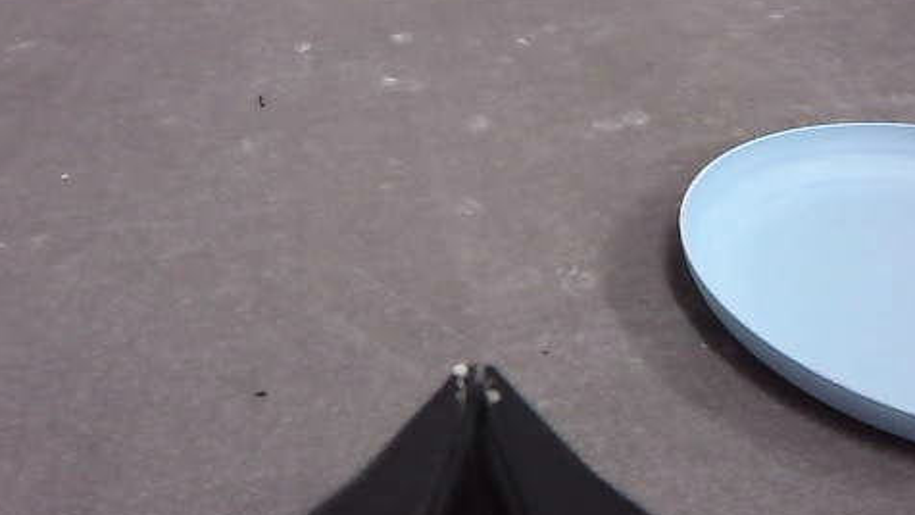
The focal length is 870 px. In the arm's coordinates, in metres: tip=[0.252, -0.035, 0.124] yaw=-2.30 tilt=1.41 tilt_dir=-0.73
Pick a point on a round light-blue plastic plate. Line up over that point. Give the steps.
Round light-blue plastic plate: at (890, 262)
Spot straight below the gripper: below the image
Gap right in the image ≈ 0.164 m
Gap up in the image ≈ 0.192 m
Image right, in the arm's axes = (cos(yaw), sin(yaw)) = (cos(-2.30), sin(-2.30)) = (-0.666, -0.746)
Image up, in the arm's axes = (-sin(yaw), cos(yaw)) = (0.746, -0.666)
Move = gap right * image right + gap up * image up = 0.164 * (-0.666, -0.746) + 0.192 * (0.746, -0.666) = (0.034, -0.250) m
New position = tip + move = (0.252, -0.035) + (0.034, -0.250) = (0.286, -0.285) m
Length of the move = sqrt(0.034^2 + (-0.250)^2) = 0.252 m
Lined up before moving (within 0.02 m)? 0.252 >= 0.02, so no
